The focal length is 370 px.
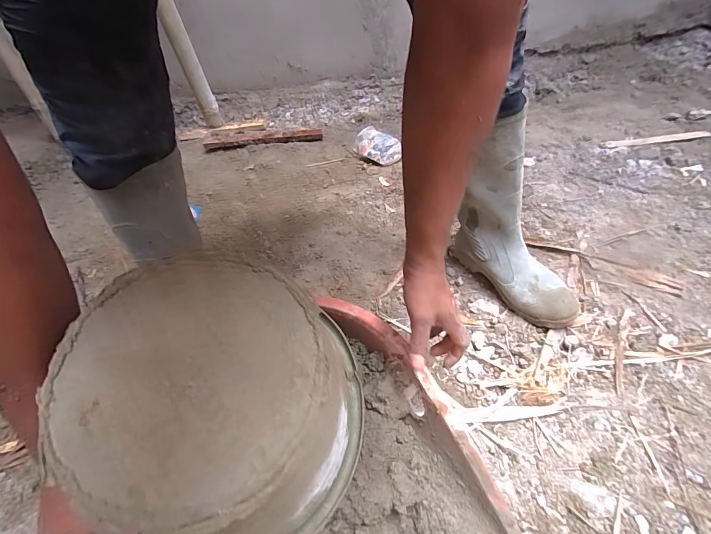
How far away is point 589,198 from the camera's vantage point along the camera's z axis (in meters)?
0.919

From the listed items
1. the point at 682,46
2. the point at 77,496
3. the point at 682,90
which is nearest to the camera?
the point at 77,496

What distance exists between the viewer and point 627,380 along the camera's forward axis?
1.889ft

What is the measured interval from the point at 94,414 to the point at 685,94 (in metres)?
1.749

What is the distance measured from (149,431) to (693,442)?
0.668 meters

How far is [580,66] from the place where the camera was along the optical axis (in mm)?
1494

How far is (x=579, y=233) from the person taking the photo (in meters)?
0.831

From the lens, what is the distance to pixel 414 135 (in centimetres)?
38.0

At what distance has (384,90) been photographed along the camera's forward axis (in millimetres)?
1479

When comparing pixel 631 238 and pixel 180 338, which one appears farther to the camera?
pixel 631 238

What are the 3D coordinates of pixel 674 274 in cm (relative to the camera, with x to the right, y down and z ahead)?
(62.9, 1.4, 72.4)

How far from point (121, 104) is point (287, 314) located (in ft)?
1.112

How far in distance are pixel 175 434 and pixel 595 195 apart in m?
1.034

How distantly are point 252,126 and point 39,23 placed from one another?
3.264 ft

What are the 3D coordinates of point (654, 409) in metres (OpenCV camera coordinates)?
(0.442, 0.210, 0.541)

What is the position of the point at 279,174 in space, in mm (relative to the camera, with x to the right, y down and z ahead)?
(-234, -285, 1127)

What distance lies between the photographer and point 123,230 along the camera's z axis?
518mm

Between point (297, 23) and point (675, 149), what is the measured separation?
1312mm

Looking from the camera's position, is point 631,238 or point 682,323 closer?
point 682,323

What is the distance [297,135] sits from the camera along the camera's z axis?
4.058 feet

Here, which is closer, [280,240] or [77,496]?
[77,496]

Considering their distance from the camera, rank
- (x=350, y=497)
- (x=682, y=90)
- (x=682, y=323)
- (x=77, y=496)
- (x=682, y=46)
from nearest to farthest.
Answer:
(x=77, y=496) → (x=350, y=497) → (x=682, y=323) → (x=682, y=90) → (x=682, y=46)

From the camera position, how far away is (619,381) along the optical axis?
57.6 cm
